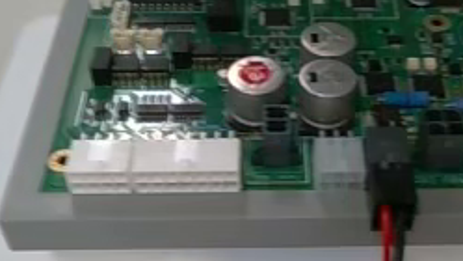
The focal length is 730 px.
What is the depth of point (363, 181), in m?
0.22
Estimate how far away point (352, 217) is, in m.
0.21
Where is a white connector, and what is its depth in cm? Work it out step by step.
Position in the image: (88, 164)
Edge pixels: (67, 165), (129, 165)
Apparent span = 129 - 67 = 62 px
Actual span ≈ 1.8 cm
Distance from the camera = focal length * actual span / apparent span = 730 * 1.8 / 62 = 21.2 cm
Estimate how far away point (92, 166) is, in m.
0.21
